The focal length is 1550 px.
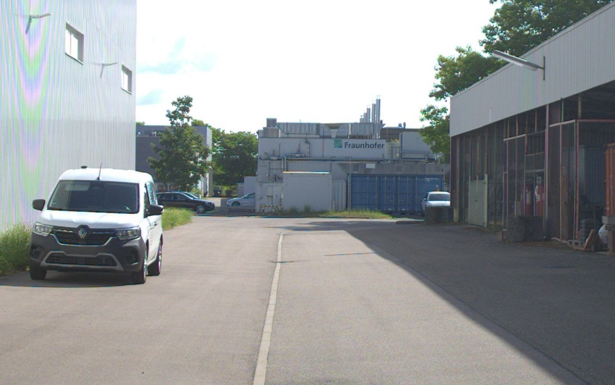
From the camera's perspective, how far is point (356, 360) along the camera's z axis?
47.0ft

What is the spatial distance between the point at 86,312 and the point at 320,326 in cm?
290

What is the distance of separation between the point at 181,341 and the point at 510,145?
42601mm

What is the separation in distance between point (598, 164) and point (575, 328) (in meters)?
33.4

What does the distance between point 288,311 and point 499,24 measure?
56.1 metres

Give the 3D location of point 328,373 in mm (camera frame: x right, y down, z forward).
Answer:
(184, 1567, 13528)

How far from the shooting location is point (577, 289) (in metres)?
23.1

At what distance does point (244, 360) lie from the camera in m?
14.4

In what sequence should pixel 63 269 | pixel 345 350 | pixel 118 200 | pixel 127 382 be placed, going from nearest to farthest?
pixel 127 382 < pixel 345 350 < pixel 63 269 < pixel 118 200

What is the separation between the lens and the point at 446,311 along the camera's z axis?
19417mm

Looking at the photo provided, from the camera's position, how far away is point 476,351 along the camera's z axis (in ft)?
48.4

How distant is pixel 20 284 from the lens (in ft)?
75.7

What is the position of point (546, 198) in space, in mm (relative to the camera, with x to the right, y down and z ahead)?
(7383, 183, 47956)

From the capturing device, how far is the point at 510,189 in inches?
2260

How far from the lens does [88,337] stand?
626 inches

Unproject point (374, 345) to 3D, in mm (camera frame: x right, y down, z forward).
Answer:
(674, 1525, 15556)

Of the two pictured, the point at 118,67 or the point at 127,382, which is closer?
the point at 127,382

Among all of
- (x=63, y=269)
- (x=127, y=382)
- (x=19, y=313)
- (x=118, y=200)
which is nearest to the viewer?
(x=127, y=382)

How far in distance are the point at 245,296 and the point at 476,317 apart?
468 cm

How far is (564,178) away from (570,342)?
2887cm

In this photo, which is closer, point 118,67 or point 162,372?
point 162,372

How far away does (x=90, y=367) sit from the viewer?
1340 centimetres
